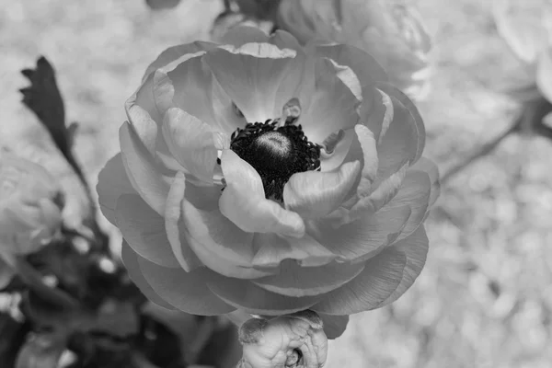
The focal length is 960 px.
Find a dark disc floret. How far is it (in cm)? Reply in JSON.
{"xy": [275, 153], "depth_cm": 25.0}
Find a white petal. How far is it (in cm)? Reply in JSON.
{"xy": [253, 201], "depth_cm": 20.7}
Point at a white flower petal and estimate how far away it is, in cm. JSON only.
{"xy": [251, 75], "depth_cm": 25.6}
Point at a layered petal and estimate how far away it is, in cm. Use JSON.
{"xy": [258, 297], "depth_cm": 20.8}
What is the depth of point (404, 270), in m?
0.217
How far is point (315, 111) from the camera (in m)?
0.259
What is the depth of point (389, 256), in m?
0.215
